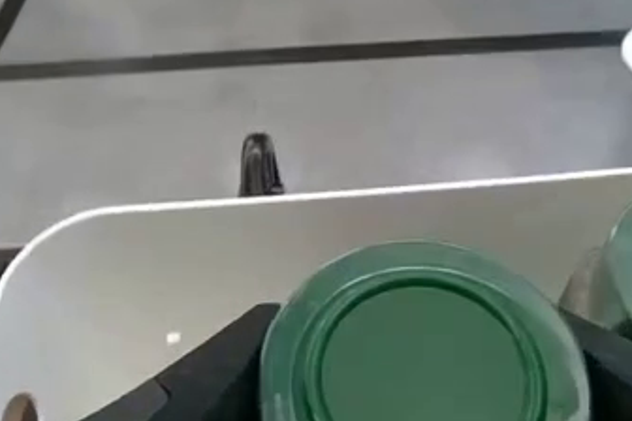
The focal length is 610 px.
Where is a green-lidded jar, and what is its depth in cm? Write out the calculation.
Position in the image: (427, 380)
Edges: (260, 400), (587, 400)
Span in the image = 587 − 260 = 327 px
Physical span ≈ 4.3 cm
Distance from the camera = focal length × physical span / span in the image = 610 × 4.3 / 327 = 8.0 cm
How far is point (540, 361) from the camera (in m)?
0.08
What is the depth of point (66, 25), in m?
1.78
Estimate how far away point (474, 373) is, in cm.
8.2
